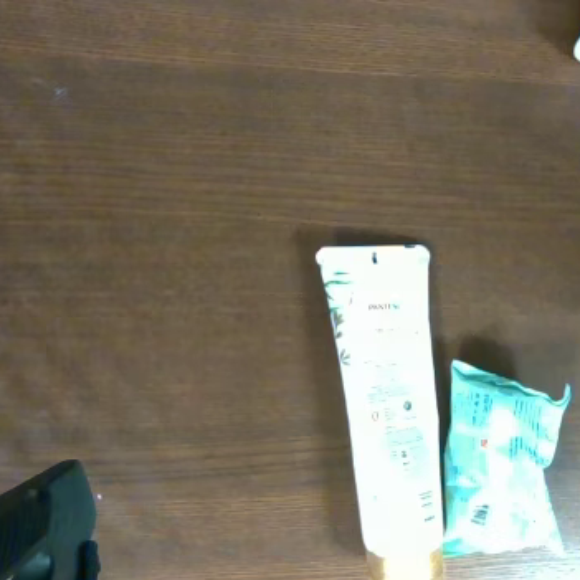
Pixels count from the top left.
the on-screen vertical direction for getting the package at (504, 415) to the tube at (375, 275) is up
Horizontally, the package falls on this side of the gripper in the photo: right
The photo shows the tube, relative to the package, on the left.
